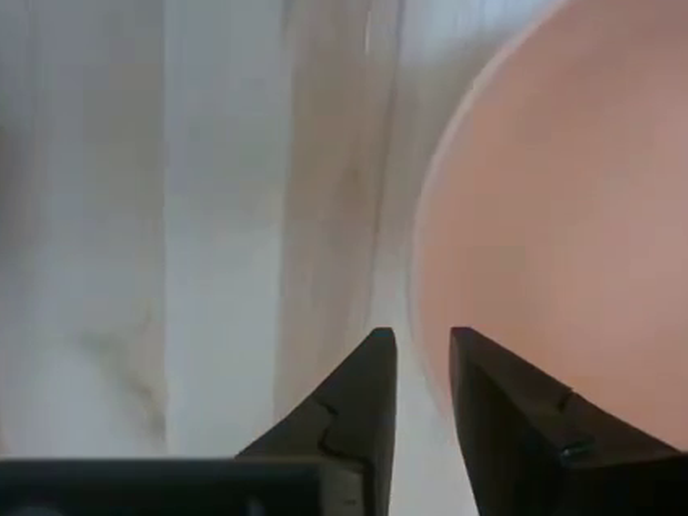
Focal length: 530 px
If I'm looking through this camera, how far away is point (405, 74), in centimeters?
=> 18.3 centimeters
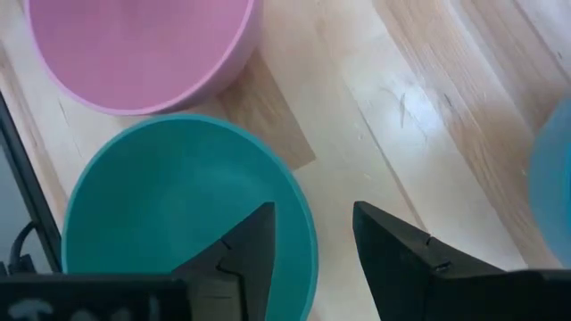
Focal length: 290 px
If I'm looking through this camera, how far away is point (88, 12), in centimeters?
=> 19.8 centimeters
